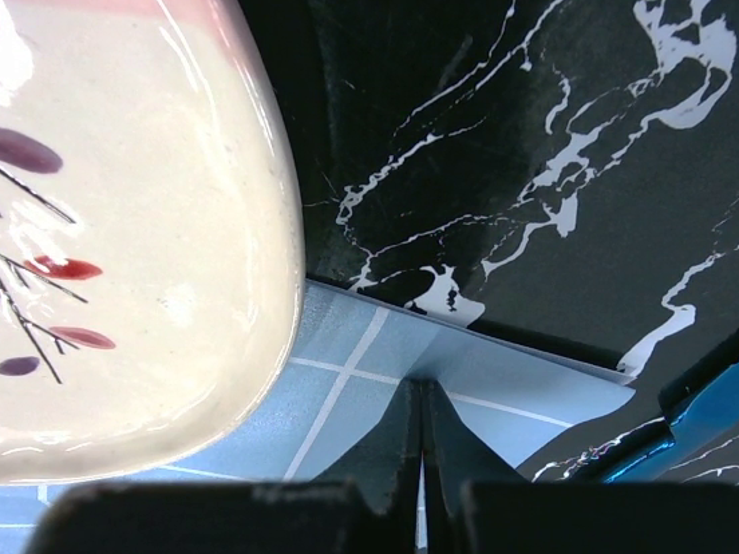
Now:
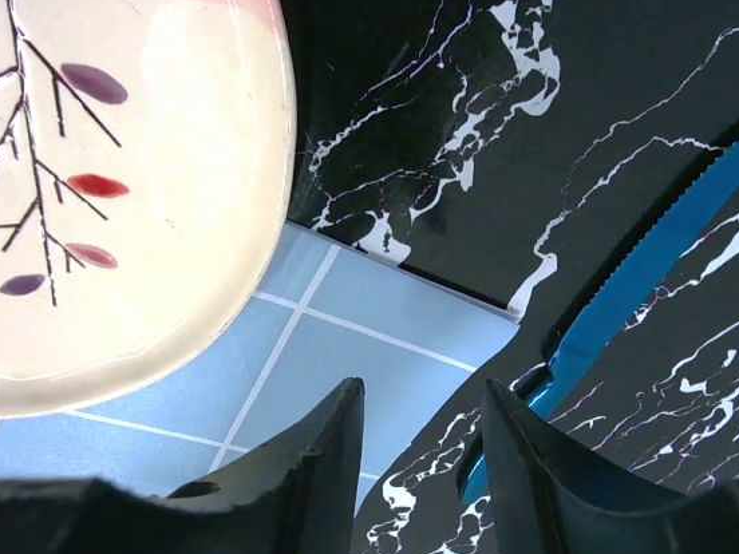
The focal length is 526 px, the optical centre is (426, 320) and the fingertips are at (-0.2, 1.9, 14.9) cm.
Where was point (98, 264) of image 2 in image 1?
[92, 345]
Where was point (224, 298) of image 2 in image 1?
[251, 371]
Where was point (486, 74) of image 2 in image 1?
[604, 72]
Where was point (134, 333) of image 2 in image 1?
[154, 406]
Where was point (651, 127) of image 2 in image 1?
out of view
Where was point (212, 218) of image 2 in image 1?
[212, 296]
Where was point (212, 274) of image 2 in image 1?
[227, 355]
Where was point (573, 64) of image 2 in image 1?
out of view
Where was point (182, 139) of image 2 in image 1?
[151, 210]
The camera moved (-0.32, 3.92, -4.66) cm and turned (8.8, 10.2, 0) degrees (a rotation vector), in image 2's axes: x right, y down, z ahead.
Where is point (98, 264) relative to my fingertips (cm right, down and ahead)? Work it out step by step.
Same point in image 1: (92, 345)
Lens distortion: small
Corrected for the turn = (92, 345) rotated by (-8.8, -10.2, 0) degrees = (-68, 437)
Disparity in y = 437 − 264 = 173 px
Pixels from centre = 437 − 320 = 117 px
Depth = (focal length × move down − pixels from centre × move ahead) / disparity = (526 × 3.92 − 117 × (-4.66)) / 173 = (2061.92 − (-545.22)) / 173 = 2607.14 / 173 = 15.1 cm
Right of the camera = (x − centre x) × depth / focal length = (98 − 426) × 15.1 / 526 = -9.4 cm
Down from the camera = (y − centre y) × depth / focal length = (264 − 320) × 15.1 / 526 = -1.6 cm
From the fingertips = (right, down, depth) − fingertips = (-9.4, -1.6, 15.1) − (-0.2, 1.9, 14.9) = (-9.2, -3.5, 0.2) cm
Between the fingers? no
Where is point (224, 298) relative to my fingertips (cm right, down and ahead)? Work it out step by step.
Same point in image 1: (251, 371)
Lens distortion: small
Corrected for the turn = (251, 371) rotated by (-8.8, -10.2, 0) degrees = (132, 462)
Disparity in y = 462 − 298 = 164 px
Pixels from centre = 462 − 320 = 142 px
Depth = (focal length × move down − pixels from centre × move ahead) / disparity = (526 × 3.92 − 142 × (-4.66)) / 164 = (2061.92 − (-661.72)) / 164 = 2723.64 / 164 = 16.6 cm
Right of the camera = (x − centre x) × depth / focal length = (224 − 426) × 16.6 / 526 = -6.4 cm
Down from the camera = (y − centre y) × depth / focal length = (298 − 320) × 16.6 / 526 = -0.7 cm
From the fingertips = (right, down, depth) − fingertips = (-6.4, -0.7, 16.6) − (-0.2, 1.9, 14.9) = (-6.2, -2.6, 1.7) cm
Between the fingers? no
